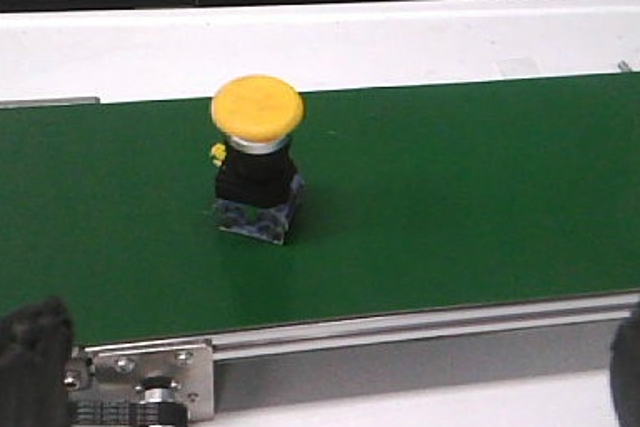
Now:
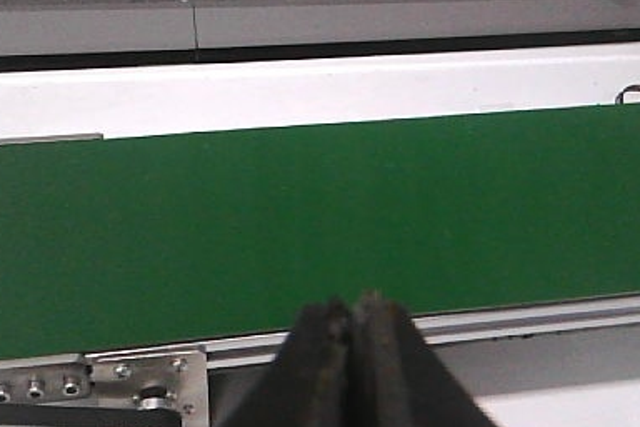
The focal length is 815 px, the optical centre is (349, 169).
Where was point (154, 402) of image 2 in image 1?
[157, 394]
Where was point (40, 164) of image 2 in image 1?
[33, 130]
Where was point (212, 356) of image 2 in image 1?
[218, 348]
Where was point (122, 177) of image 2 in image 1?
[121, 146]
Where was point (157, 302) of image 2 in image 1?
[160, 290]
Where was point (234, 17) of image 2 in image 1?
out of view
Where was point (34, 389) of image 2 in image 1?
hidden
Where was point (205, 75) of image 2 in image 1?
[207, 21]
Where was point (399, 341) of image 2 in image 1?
on the gripper
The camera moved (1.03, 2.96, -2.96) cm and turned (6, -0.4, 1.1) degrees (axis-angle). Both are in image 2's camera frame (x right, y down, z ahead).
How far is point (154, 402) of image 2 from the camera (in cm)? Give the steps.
In image 1: (157, 394)
Lens distortion: small
Without the rotation = (157, 394) rotated by (-6, 0.4, -1.1) degrees = (162, 492)
Disparity in y = 492 - 402 = 90 px
Pixels from centre = 492 - 169 = 323 px
Depth = (focal length * move down - pixels from centre * move ahead) / disparity = (815 * 2.96 - 323 * (-2.96)) / 90 = (2412.4 - (-956.08)) / 90 = 3368.48 / 90 = 37.4 cm
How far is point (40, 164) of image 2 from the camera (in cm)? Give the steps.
In image 1: (33, 130)
Lens distortion: small
Without the rotation = (33, 130) rotated by (-6, 0.4, -1.1) degrees = (39, 221)
Disparity in y = 221 - 164 = 57 px
Pixels from centre = 221 - 169 = 52 px
Depth = (focal length * move down - pixels from centre * move ahead) / disparity = (815 * 2.96 - 52 * (-2.96)) / 57 = (2412.4 - (-153.92)) / 57 = 2566.32 / 57 = 45.0 cm
